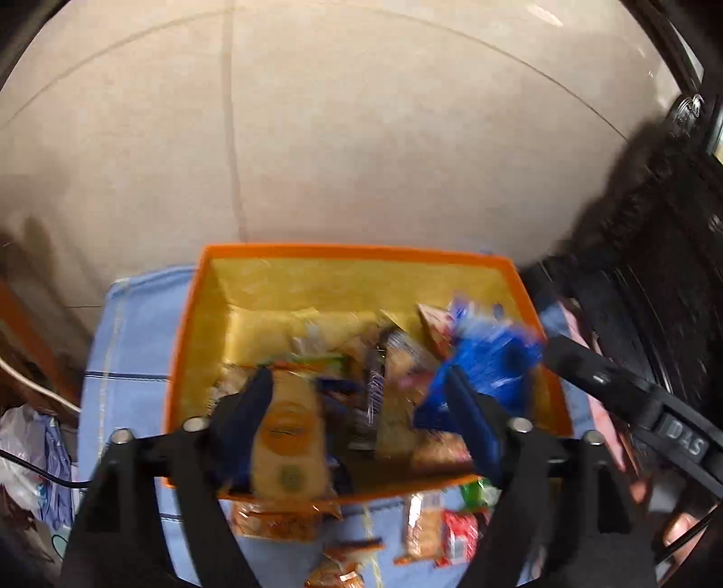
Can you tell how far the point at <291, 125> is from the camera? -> 21.3 cm
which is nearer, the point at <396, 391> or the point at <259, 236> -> the point at <396, 391>
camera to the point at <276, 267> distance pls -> 27.4 cm
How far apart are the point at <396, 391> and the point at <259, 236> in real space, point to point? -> 23.5 cm
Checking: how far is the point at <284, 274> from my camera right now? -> 28.5 cm
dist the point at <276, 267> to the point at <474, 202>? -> 25.0 cm
